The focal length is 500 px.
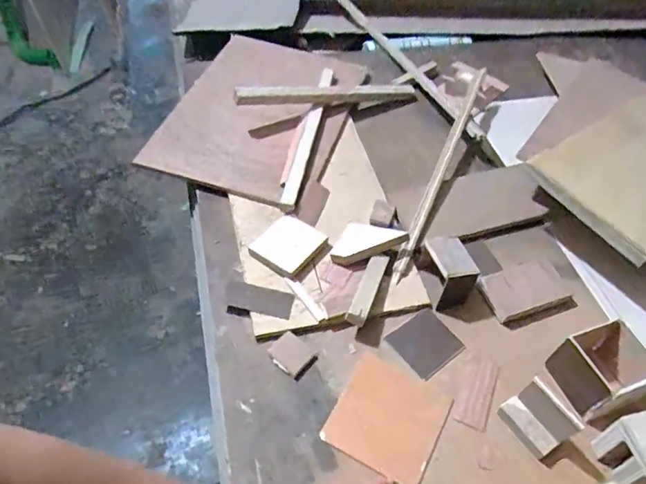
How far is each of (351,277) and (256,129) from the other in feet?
0.936

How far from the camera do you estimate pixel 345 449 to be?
509mm

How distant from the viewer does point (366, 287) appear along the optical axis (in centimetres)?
60.1

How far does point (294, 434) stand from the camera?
51.8 centimetres

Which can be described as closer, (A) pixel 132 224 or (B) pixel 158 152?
(B) pixel 158 152

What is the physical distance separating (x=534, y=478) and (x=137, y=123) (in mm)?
1977

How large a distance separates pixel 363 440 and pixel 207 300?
0.244m

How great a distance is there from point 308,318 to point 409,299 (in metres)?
0.128

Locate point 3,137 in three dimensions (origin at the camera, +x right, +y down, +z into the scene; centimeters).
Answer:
(-116.9, -38.0, 183.8)

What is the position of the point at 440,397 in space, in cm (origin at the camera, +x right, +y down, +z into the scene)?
(12.9, 17.1, 55.2)

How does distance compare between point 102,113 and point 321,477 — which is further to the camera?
point 102,113

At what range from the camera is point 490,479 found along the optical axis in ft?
1.658

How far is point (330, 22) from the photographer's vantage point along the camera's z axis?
106.5cm

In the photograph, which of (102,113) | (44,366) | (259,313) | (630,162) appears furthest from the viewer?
(102,113)

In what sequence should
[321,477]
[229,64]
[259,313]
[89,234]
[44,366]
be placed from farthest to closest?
[89,234], [44,366], [229,64], [259,313], [321,477]

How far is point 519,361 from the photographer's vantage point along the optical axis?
0.584 metres

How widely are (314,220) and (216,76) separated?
1.018ft

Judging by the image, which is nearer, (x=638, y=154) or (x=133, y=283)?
(x=638, y=154)

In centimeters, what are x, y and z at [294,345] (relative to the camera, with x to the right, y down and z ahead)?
(-3.2, 11.7, 56.9)

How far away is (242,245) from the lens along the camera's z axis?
25.12 inches

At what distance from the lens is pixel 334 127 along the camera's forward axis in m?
0.778

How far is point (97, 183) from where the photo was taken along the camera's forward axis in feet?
5.905

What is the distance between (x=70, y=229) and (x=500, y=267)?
1.539m
